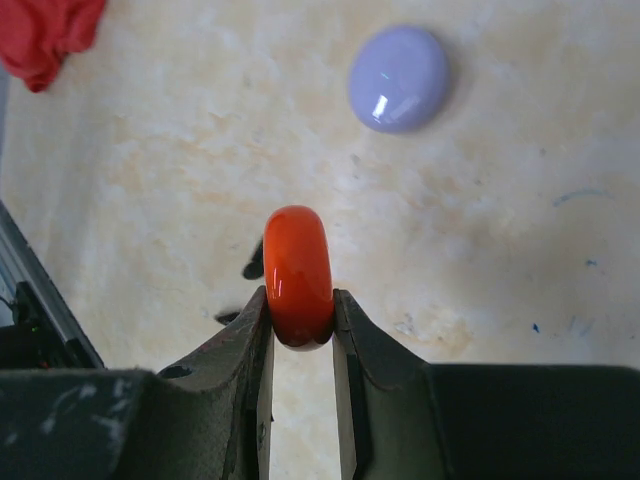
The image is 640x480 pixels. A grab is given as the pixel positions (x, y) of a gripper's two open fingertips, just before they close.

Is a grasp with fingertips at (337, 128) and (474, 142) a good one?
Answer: No

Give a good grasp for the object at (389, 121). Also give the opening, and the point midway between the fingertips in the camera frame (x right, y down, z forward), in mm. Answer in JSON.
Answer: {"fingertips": [[367, 149], [446, 13]], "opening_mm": 71, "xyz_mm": [42, -77, 192]}

